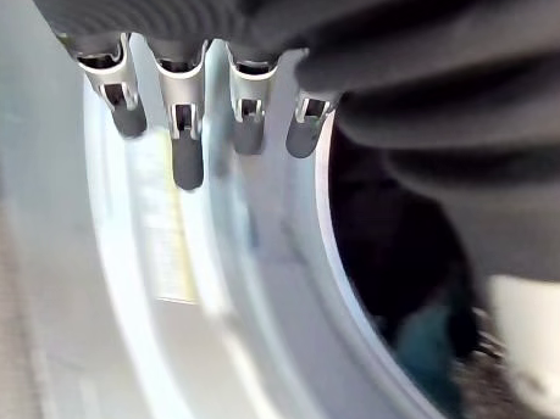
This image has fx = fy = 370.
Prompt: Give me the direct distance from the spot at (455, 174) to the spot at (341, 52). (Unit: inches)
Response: They're about 1.3 inches apart.

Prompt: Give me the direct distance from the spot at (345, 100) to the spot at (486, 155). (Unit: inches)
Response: They're about 1.1 inches apart.

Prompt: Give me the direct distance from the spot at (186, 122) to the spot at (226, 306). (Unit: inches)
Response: They're about 3.7 inches apart.

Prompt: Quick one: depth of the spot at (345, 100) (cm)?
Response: Looks like 7.6 centimetres.

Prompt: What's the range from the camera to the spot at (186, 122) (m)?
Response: I'd say 0.136 metres.

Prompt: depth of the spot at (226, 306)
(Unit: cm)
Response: The depth is 18.2 centimetres.

